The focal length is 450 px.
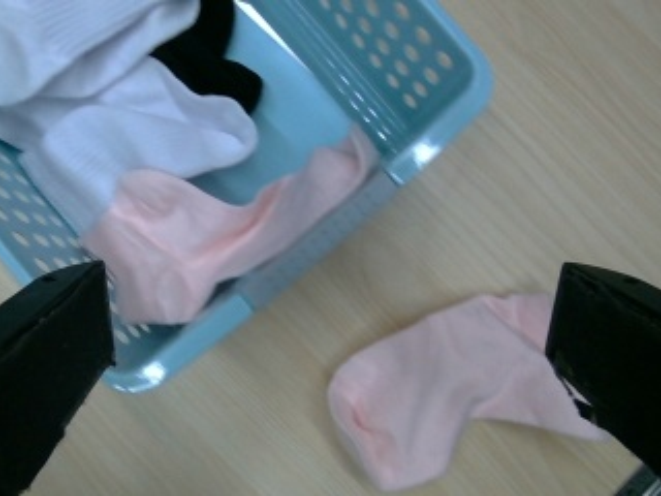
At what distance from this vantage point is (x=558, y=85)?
29.3 cm

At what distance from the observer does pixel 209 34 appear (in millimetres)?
255

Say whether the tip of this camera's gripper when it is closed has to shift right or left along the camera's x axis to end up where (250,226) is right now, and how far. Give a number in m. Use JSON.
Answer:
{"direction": "left", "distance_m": 0.042}

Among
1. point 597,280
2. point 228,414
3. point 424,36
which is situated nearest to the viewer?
point 597,280

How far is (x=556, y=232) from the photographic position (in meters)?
0.29

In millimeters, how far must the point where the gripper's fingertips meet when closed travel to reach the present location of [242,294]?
78

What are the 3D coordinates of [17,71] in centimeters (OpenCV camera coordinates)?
(-15.8, -8.9, 21.1)

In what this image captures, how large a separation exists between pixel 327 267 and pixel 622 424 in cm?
20.1

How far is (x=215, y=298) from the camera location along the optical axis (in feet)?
0.73

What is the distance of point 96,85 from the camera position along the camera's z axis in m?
0.24

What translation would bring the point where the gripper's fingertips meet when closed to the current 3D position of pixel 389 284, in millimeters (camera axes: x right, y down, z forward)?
(37, 15, 162)

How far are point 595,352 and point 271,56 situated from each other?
0.24m

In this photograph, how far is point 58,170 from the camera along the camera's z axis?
0.776ft

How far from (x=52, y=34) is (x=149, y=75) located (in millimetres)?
50

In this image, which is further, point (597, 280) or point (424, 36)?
point (424, 36)

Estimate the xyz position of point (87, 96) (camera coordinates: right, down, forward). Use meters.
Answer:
(-0.138, -0.086, 0.242)

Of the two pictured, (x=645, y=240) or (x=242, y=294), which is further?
(x=645, y=240)

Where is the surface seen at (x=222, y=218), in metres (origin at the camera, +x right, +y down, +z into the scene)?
(-0.058, -0.016, 0.234)

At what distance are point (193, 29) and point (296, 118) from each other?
0.251ft

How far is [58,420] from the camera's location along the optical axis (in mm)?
68

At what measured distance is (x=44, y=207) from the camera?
0.751 feet

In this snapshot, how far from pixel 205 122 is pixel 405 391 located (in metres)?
0.20

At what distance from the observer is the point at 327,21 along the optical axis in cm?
26.2

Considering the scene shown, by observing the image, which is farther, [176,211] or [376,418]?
[376,418]

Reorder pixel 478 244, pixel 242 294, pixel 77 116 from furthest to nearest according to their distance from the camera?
pixel 478 244
pixel 77 116
pixel 242 294

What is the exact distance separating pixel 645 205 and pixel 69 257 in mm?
337

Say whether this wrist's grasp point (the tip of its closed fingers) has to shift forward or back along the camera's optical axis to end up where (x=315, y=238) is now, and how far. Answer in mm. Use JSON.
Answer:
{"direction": "forward", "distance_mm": 73}
